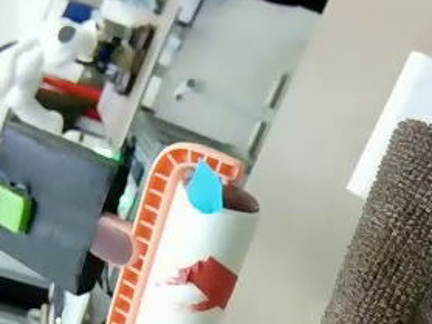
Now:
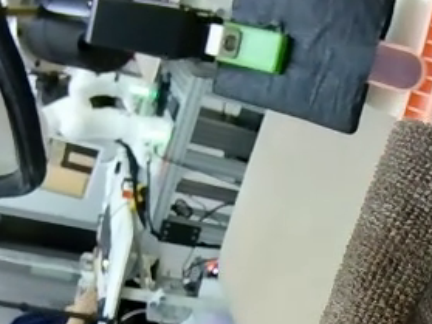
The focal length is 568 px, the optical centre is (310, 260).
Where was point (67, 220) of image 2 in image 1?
[14, 274]
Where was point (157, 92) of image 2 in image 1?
[120, 155]
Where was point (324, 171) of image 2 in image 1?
[300, 245]
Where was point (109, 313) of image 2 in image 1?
out of view
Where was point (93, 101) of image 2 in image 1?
hidden
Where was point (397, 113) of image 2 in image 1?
hidden
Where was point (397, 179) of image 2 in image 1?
moved
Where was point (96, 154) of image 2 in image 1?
hidden
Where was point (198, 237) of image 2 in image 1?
hidden
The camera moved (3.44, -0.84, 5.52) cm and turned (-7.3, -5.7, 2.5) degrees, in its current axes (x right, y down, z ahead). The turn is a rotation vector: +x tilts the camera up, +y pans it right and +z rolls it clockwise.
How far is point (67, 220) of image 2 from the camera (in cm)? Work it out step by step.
Match in image 1: (14, 274)
Lens distortion: too large to triangulate
Depth: about 527.3 cm
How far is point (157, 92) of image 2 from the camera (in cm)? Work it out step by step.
Match in image 1: (120, 155)
Lens distortion: too large to triangulate
Depth: about 215.6 cm
